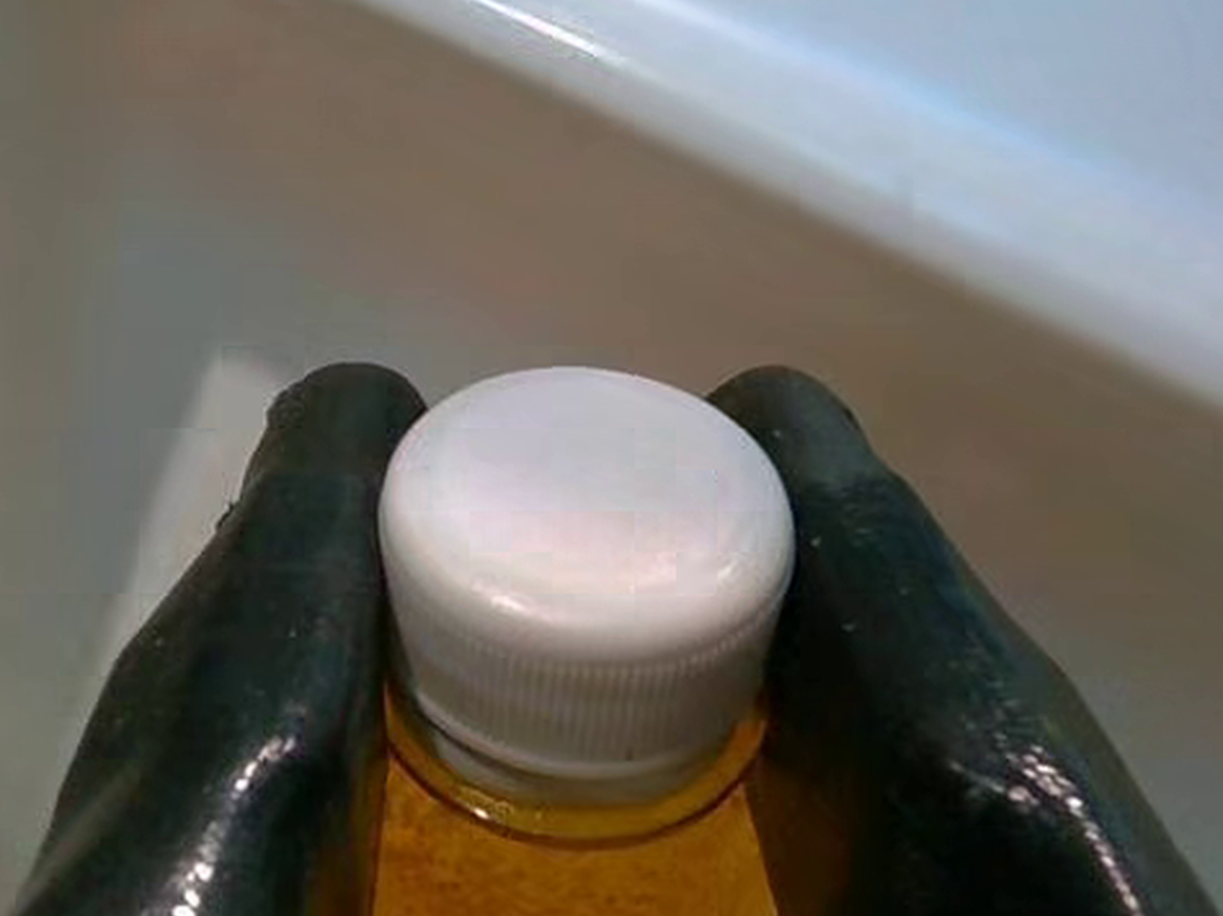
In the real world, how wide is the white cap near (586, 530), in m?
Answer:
0.026 m.
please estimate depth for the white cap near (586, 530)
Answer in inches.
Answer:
2.6 in.
